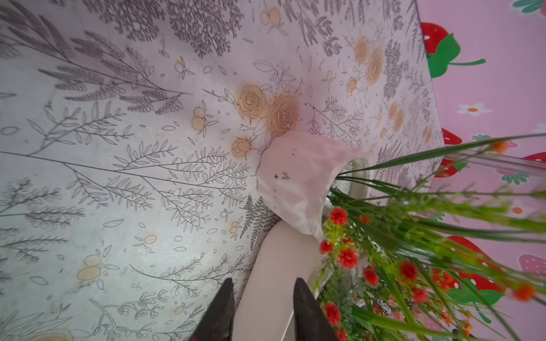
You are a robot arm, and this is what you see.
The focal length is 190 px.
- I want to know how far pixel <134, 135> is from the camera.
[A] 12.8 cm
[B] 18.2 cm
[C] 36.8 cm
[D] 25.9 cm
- A
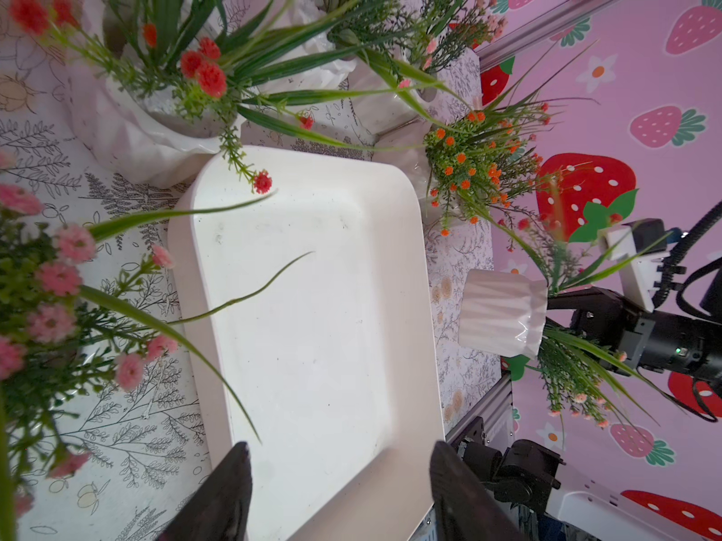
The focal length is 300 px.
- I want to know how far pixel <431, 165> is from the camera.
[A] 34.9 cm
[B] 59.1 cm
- A
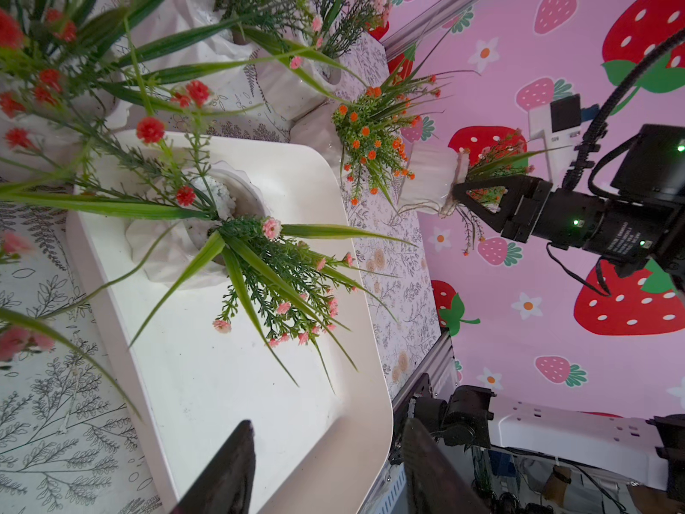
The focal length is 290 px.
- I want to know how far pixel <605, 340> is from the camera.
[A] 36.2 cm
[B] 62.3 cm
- B
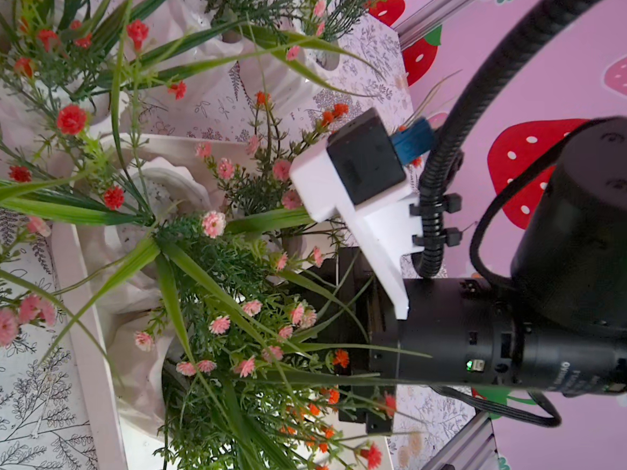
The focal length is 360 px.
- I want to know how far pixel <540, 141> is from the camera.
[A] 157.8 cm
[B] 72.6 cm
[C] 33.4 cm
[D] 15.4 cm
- B
